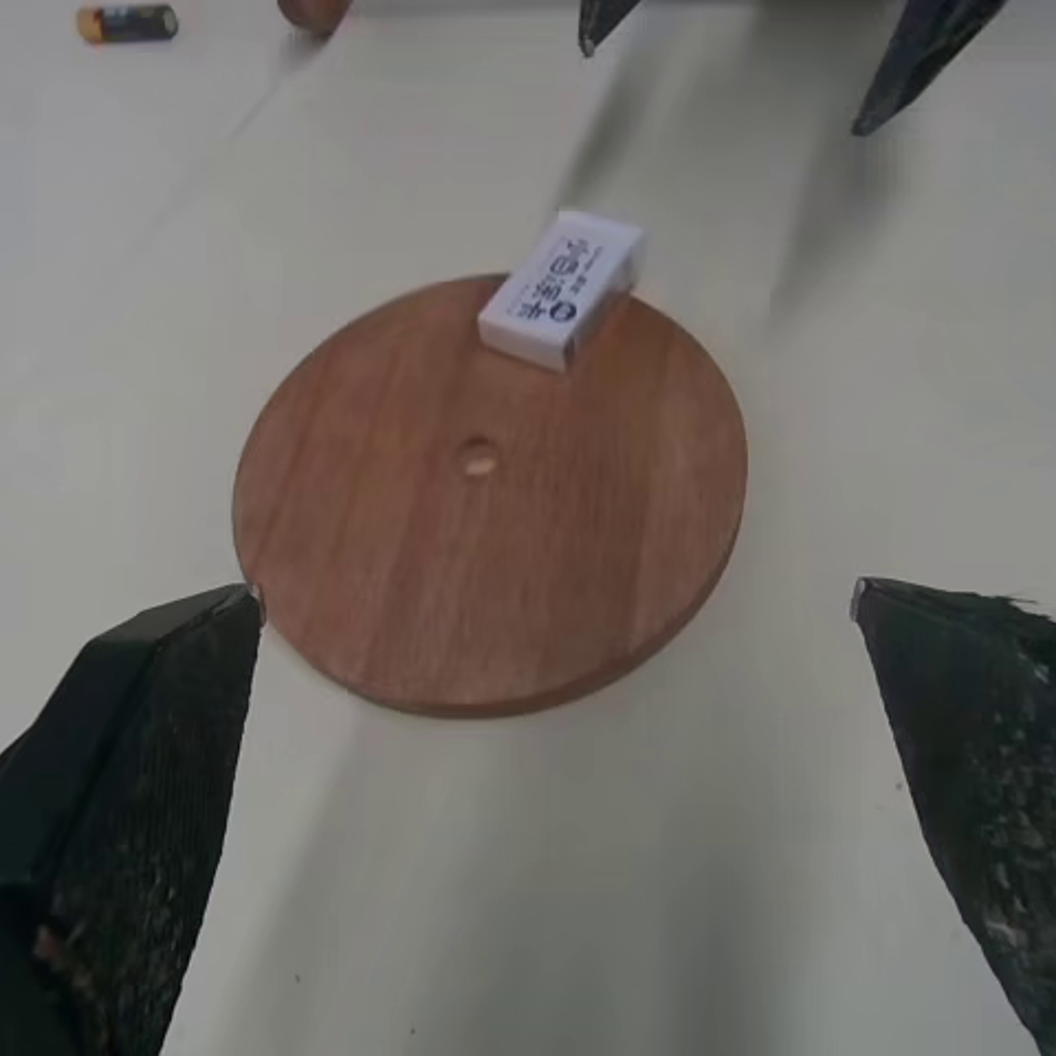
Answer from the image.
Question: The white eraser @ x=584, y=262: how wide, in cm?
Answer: 2.9

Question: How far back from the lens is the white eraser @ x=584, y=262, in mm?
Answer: 250

